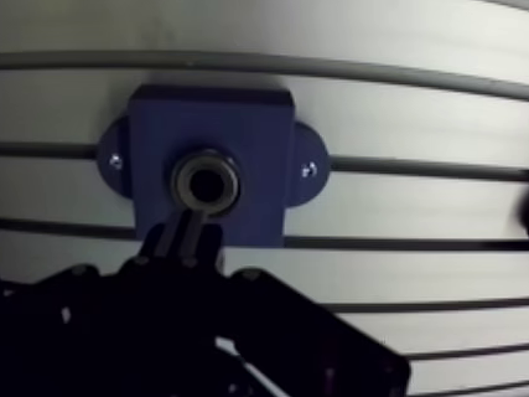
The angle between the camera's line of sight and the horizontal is 62 degrees.
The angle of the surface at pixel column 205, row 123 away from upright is 88 degrees.
